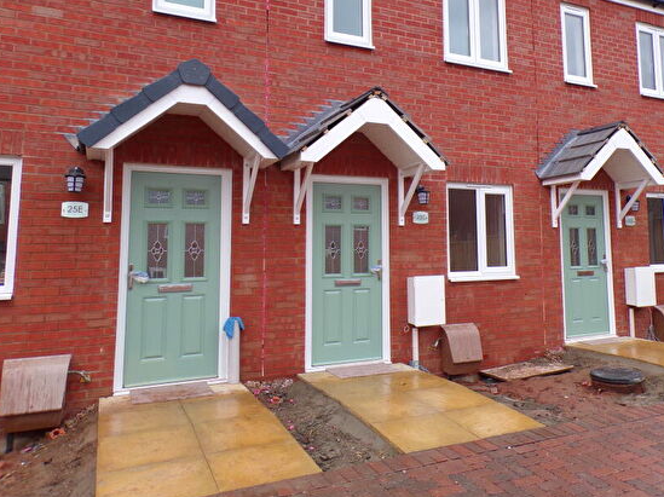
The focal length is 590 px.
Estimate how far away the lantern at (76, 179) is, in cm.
517.7
